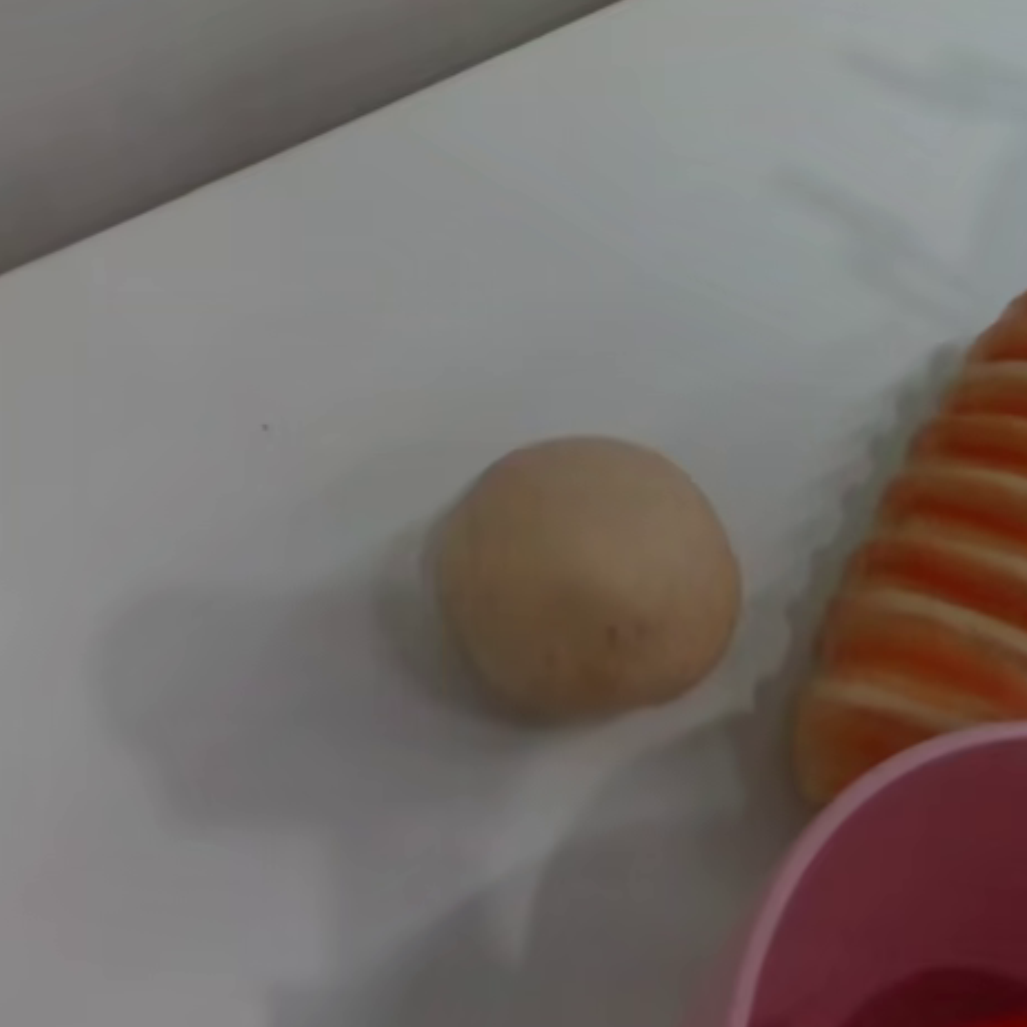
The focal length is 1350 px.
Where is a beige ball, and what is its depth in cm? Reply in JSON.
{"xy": [585, 574], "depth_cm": 26.7}
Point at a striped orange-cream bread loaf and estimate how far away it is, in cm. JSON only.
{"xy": [961, 541], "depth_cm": 27.4}
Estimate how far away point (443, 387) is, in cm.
33.7
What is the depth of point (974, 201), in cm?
36.5
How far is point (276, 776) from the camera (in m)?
0.29
